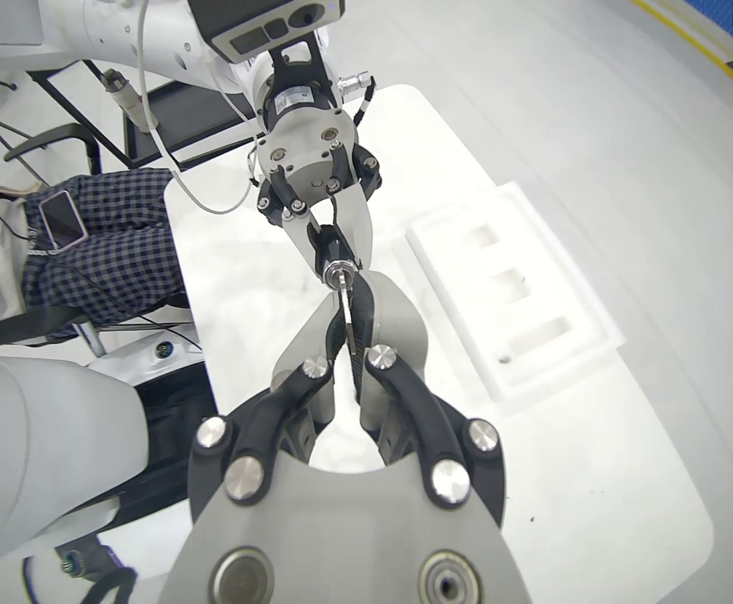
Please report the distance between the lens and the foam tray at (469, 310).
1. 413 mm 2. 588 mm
1
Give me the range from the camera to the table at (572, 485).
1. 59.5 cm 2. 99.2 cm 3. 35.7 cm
3
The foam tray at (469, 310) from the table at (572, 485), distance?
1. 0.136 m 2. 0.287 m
2
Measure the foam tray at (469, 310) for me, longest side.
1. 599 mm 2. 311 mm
2
